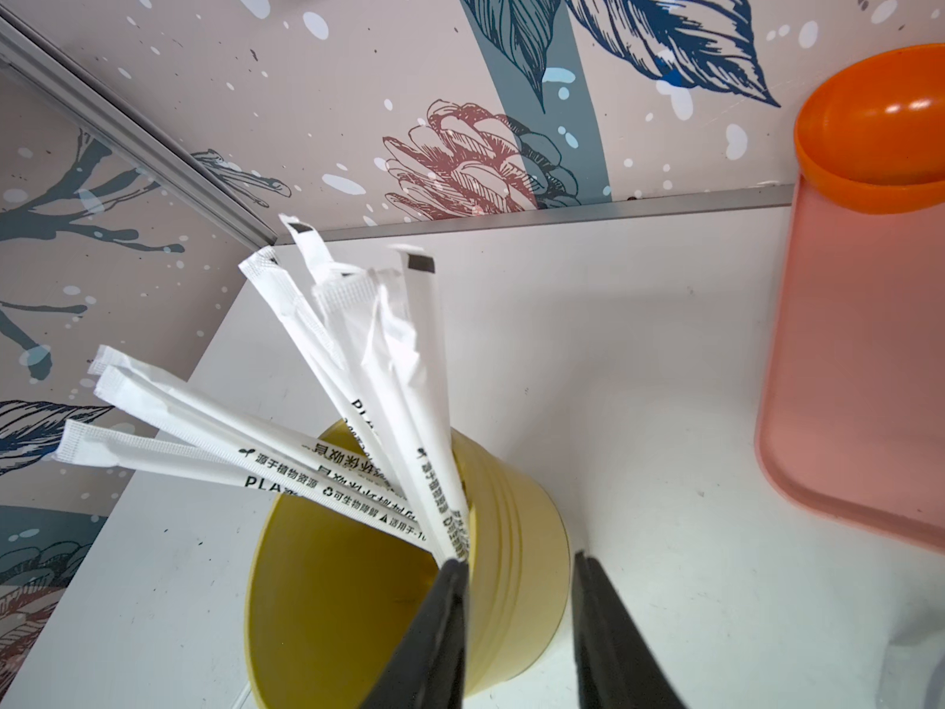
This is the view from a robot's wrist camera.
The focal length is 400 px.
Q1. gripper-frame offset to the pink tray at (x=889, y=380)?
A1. right 220 mm; down 32 mm; forward 143 mm

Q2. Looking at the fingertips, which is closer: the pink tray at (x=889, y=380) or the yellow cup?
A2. the yellow cup

